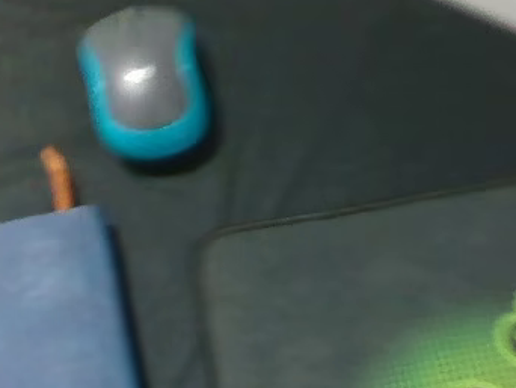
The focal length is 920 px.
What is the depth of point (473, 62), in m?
0.501
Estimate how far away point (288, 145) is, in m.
0.484
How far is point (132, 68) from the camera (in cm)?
46.4
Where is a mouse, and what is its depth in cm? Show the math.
Pixel: (145, 85)
Edges: (87, 95), (201, 73)
Size in pixels = √((201 − 87)² + (95 − 73)²) = 116 px
Real size ≈ 6.0 cm
Depth = focal length × real size ÷ size in pixels = 920 × 6.0 ÷ 116 = 47.6 cm
